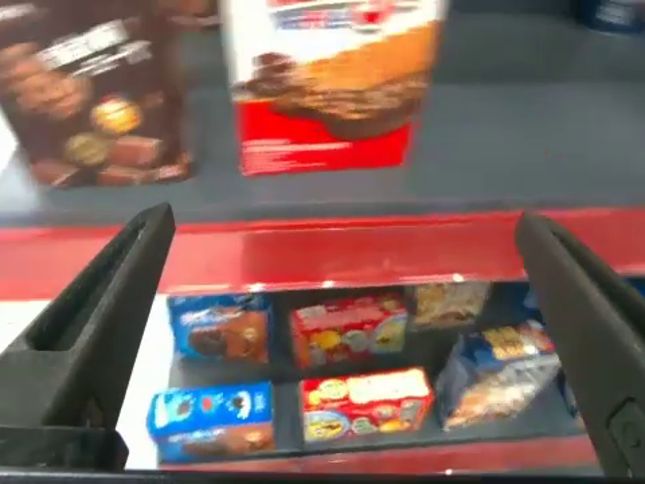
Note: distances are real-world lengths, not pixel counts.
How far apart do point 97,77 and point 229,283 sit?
0.382 feet

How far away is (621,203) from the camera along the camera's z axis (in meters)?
0.255

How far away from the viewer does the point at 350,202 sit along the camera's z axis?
0.786 feet

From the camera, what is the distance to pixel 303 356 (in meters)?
0.562

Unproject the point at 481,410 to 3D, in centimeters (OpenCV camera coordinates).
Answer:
(18.4, 19.6, 51.1)

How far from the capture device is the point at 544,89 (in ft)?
1.130

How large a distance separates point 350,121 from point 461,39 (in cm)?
23.2

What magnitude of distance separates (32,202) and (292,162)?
0.139 meters

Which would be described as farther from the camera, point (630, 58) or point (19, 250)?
point (630, 58)

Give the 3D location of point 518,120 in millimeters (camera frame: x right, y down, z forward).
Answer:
(135, -84, 310)

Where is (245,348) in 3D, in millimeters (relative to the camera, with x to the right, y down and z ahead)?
(-101, 139, 565)

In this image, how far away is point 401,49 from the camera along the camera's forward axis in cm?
21.0

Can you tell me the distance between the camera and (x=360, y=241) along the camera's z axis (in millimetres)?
239

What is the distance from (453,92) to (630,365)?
0.288 m

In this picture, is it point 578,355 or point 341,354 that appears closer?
point 578,355

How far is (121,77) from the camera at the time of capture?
7.76 inches

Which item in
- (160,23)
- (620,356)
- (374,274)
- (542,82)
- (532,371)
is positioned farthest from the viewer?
(532,371)

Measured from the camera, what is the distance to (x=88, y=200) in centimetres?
22.8

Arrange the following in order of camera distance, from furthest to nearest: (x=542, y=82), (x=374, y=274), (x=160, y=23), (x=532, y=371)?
(x=532, y=371) > (x=542, y=82) > (x=374, y=274) > (x=160, y=23)

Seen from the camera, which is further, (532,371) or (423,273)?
(532,371)

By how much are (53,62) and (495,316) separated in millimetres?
613

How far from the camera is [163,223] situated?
118 millimetres

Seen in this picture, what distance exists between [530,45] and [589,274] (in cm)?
37.8
